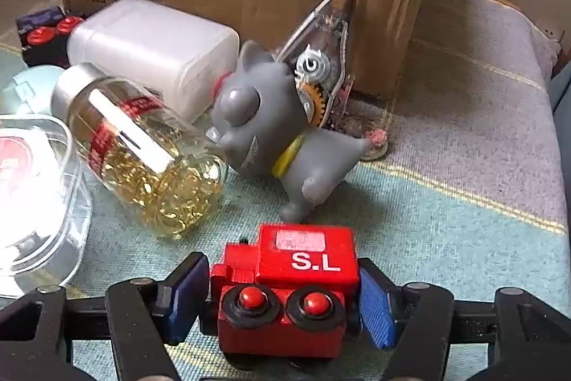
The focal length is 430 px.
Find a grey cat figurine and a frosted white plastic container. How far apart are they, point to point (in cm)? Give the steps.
Grey cat figurine: at (262, 131), depth ≈ 17.2 cm
Frosted white plastic container: at (167, 51), depth ≈ 20.7 cm
Gap in the image plane ≈ 6.8 cm
Depth gap = 20.7 − 17.2 = 3.5 cm
Total distance = √(gap in the image plane² + depth gap²) = √(6.8² + 3.5²) = 7.6 cm
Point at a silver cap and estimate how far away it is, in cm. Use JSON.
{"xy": [78, 77], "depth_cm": 18.6}
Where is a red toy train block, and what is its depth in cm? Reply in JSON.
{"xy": [284, 296], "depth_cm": 12.3}
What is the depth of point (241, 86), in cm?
17.4
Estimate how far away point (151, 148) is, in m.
0.16
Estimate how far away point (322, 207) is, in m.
0.20
